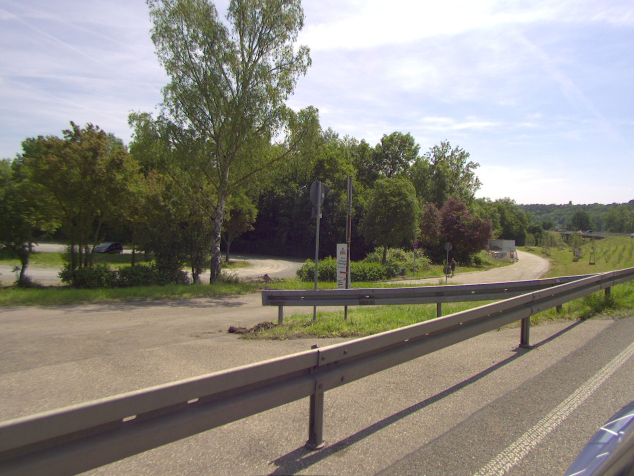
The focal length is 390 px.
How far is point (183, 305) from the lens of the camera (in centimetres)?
1225

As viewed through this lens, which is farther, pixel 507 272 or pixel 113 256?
pixel 507 272

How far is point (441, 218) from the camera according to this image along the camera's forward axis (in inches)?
2050

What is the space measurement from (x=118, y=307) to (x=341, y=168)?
41.9 m

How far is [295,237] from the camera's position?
51.9 m

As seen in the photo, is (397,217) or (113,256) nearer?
(397,217)

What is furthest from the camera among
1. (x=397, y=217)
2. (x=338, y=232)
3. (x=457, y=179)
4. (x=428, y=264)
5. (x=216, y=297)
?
(x=457, y=179)

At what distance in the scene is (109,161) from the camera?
22.2 meters

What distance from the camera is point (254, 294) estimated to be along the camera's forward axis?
15.2 meters

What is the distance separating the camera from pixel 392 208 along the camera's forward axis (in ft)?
119

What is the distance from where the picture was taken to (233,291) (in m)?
15.2

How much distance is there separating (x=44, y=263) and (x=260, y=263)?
65.0ft

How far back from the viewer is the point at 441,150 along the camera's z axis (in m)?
75.1

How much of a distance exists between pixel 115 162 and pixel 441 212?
41.2 meters

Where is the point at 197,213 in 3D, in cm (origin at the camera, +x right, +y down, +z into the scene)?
(-747, -148, 2430)

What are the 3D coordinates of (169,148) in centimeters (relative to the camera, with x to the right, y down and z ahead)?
(-622, -362, 1625)

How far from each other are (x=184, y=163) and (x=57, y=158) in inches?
308

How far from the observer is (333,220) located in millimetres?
50490

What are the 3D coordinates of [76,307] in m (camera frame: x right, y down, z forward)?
(-6.81, 1.89, 10.81)

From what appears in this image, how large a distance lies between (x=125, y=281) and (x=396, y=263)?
71.6 feet

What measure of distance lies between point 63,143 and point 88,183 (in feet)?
8.46

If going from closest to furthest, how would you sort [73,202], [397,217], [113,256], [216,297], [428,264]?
[216,297] < [73,202] < [397,217] < [113,256] < [428,264]
